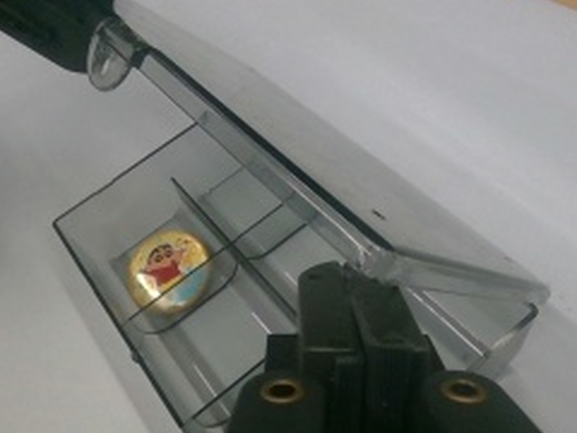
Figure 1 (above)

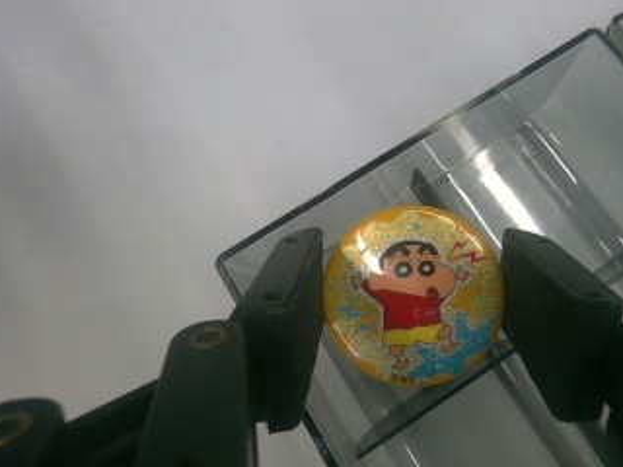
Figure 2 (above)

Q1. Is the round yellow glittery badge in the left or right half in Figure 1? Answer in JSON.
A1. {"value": "left"}

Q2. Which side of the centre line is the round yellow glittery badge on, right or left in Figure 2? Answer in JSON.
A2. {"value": "right"}

